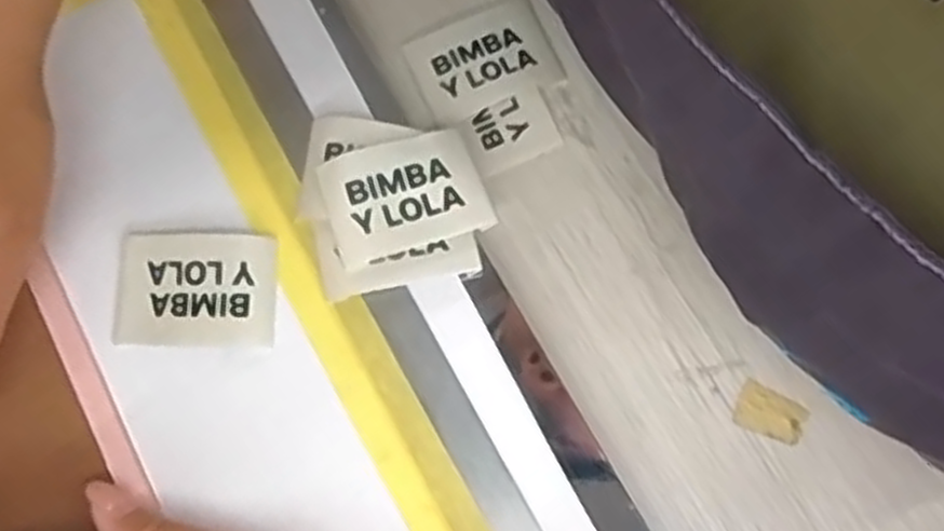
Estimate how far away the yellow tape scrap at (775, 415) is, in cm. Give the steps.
Edges: (736, 400), (801, 432)
Real span ≈ 2.7 cm
Span in the image = √((801 − 736)² + (432 − 400)²) = 72 px
Focal length ≈ 860 px
Distance = focal length × real span / span in the image = 860 × 2.7 / 72 = 32.2 cm
